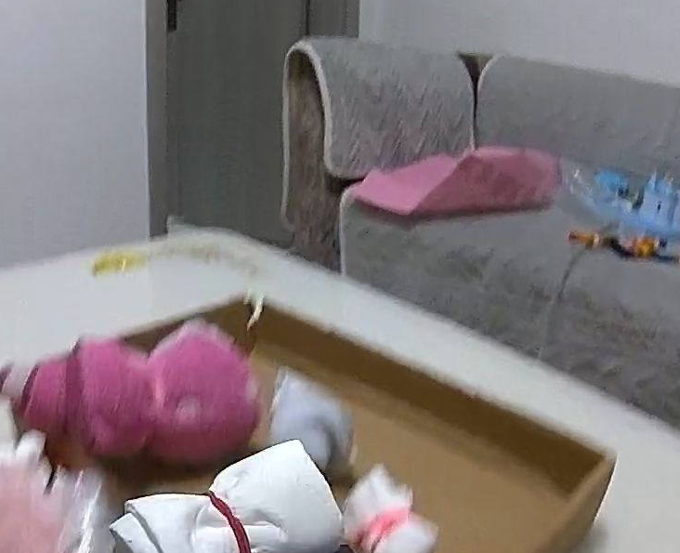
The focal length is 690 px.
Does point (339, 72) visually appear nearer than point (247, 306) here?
No

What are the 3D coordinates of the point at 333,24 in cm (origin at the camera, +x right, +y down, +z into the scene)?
(-0.2, -87.6, 229.6)

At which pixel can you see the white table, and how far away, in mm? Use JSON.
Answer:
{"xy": [662, 542], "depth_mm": 382}

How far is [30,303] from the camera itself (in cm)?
66.8

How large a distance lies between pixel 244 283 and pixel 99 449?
1.351 feet

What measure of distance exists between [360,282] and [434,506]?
3.981 feet

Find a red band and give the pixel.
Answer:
(235, 523)

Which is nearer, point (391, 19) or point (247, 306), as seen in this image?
point (247, 306)

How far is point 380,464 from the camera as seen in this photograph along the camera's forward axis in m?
0.434

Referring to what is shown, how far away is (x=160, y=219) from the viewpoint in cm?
197.6

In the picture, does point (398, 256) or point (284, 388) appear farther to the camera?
point (398, 256)

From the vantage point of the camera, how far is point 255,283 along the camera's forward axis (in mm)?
759

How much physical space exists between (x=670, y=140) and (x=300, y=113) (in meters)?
0.918

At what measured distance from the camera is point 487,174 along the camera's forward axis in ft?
4.639

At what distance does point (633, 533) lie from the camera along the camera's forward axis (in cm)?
38.8

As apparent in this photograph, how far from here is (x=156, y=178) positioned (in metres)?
1.929

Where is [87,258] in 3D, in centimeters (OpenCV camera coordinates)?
(-30.5, -2.8, 80.8)

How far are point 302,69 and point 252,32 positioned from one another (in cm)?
87.1

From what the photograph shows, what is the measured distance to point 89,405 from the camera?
356mm
